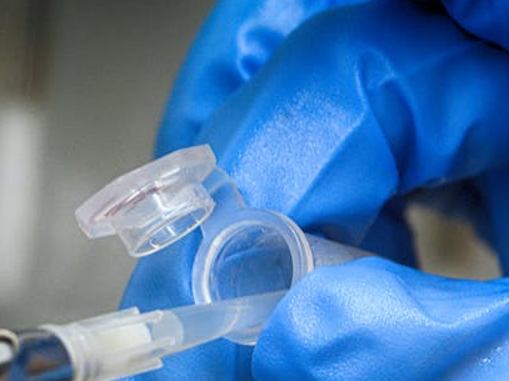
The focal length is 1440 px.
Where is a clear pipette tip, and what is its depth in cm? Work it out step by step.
Location: (151, 334)
Edges: (70, 355), (280, 297)
Apparent span = √((280 − 70)² + (355 − 297)²) = 218 px
True span ≈ 2.2 cm
Distance = focal length × true span / apparent span = 1440 × 2.2 / 218 = 14.5 cm
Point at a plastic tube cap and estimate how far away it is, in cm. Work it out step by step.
Location: (153, 201)
Edges: (85, 234), (215, 169)
Apparent span = √((215 − 85)² + (234 − 169)²) = 145 px
True span ≈ 1.5 cm
Distance = focal length × true span / apparent span = 1440 × 1.5 / 145 = 14.9 cm
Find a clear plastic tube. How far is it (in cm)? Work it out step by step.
Location: (223, 231)
Edges: (105, 186), (360, 256)
Apparent span = √((360 − 105)² + (256 − 186)²) = 264 px
True span ≈ 2.8 cm
Distance = focal length × true span / apparent span = 1440 × 2.8 / 264 = 15.3 cm
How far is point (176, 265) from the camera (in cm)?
16.3
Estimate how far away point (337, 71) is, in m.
0.17
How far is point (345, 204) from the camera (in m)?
0.17
